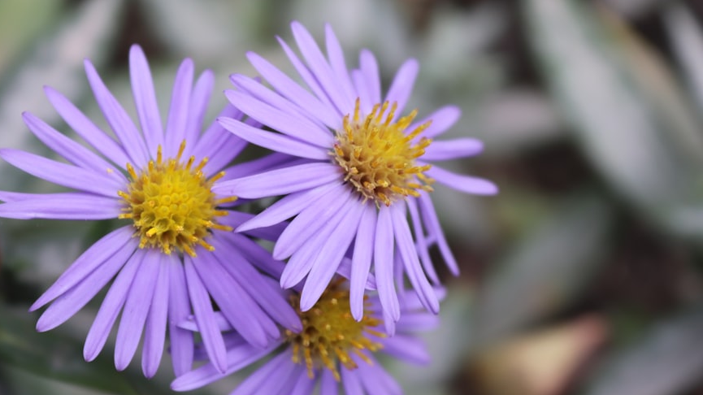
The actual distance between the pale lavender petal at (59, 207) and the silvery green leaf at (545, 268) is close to 0.095m.
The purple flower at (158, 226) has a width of 0.029m.
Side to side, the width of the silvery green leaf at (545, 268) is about 0.012m.
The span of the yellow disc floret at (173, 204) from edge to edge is 0.010m.
